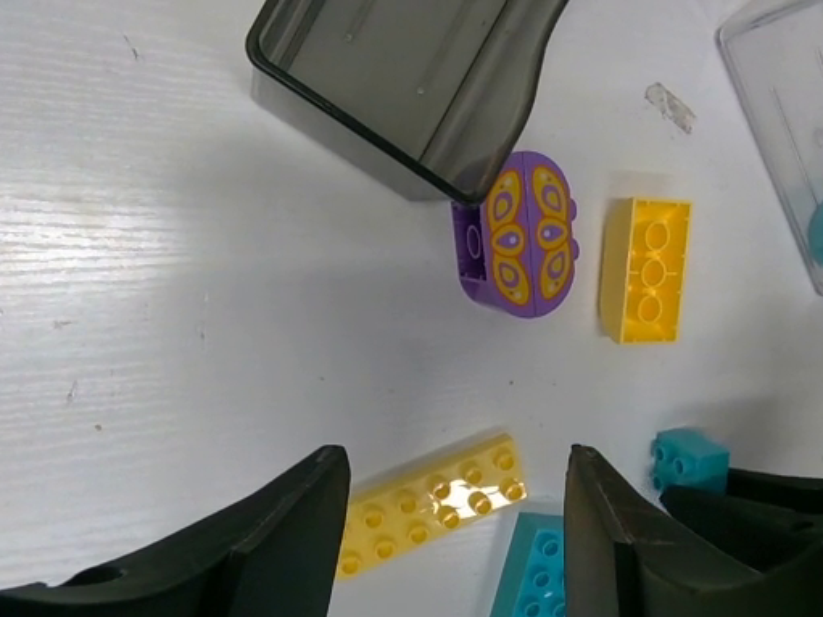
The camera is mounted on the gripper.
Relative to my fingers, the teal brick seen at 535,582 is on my right.
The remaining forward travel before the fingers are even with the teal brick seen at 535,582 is 3.8cm.
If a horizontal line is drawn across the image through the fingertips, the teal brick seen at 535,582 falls below it.
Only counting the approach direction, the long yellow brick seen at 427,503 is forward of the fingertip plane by 5.7cm.
